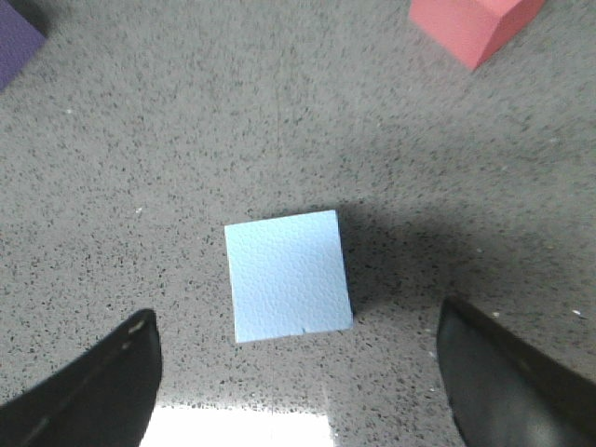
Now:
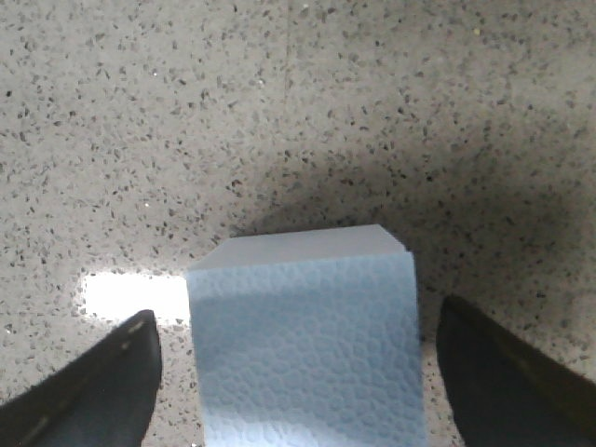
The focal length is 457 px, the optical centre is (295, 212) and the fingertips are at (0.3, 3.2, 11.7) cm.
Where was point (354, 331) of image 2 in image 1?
[308, 250]
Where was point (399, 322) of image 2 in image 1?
[330, 244]
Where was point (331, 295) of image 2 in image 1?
[296, 235]
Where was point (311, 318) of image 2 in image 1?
[287, 245]
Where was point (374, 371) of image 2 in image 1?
[320, 269]
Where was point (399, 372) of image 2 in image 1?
[332, 269]
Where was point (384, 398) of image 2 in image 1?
[325, 283]
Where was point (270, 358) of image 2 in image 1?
[267, 266]
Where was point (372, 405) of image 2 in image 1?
[319, 288]
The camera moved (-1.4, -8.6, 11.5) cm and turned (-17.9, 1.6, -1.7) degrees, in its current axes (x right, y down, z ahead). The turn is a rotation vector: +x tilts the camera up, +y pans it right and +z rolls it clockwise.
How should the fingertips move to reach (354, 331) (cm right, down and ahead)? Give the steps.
In image 1: (308, 250)
Lens distortion: small
Corrected for the turn = (308, 250) rotated by (17.9, -1.6, 1.7) degrees = (296, 105)
Shift in y = 105 - 331 = -226 px
Pixels from centre = 105 - 212 = -107 px
Depth = (focal length * move down - pixels from centre * move ahead) / shift = (457 * (-8.6) - (-107) * 11.5) / (-226) = (-3930.2 - (-1230.5)) / (-226) = -2699.7 / (-226) = 11.9 cm
Right of the camera = (x - centre x) * depth / focal length = (354 - 295) * 11.9 / 457 = 1.5 cm
Down from the camera = (y - centre y) * depth / focal length = (331 - 212) * 11.9 / 457 = 3.1 cm
From the fingertips = (right, down, depth) - fingertips = (1.5, 3.1, 11.9) - (0.3, 3.2, 11.7) = (1.2, -0.1, 0.2) cm
Would closing now pinch that exact spot? yes
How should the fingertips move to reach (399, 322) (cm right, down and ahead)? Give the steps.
In image 1: (330, 244)
Lens distortion: small
Corrected for the turn = (330, 244) rotated by (17.9, -1.6, 1.7) degrees = (319, 100)
Shift in y = 100 - 322 = -222 px
Pixels from centre = 100 - 212 = -112 px
Depth = (focal length * move down - pixels from centre * move ahead) / shift = (457 * (-8.6) - (-112) * 11.5) / (-222) = (-3930.2 - (-1288)) / (-222) = -2642.2 / (-222) = 11.9 cm
Right of the camera = (x - centre x) * depth / focal length = (399 - 295) * 11.9 / 457 = 2.7 cm
Down from the camera = (y - centre y) * depth / focal length = (322 - 212) * 11.9 / 457 = 2.9 cm
From the fingertips = (right, down, depth) - fingertips = (2.7, 2.9, 11.9) - (0.3, 3.2, 11.7) = (2.4, -0.3, 0.2) cm
Would closing now pinch that exact spot? maybe
